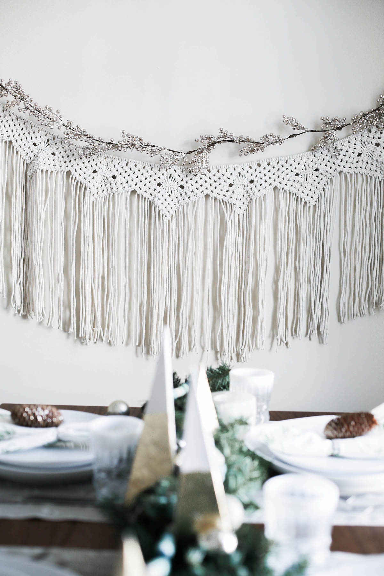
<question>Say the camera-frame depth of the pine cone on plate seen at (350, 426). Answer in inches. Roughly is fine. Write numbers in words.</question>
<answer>thirty-nine inches</answer>
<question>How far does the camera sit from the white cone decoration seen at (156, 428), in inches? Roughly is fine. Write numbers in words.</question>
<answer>thirty-two inches</answer>
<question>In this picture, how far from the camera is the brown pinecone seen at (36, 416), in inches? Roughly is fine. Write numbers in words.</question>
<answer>forty-one inches</answer>
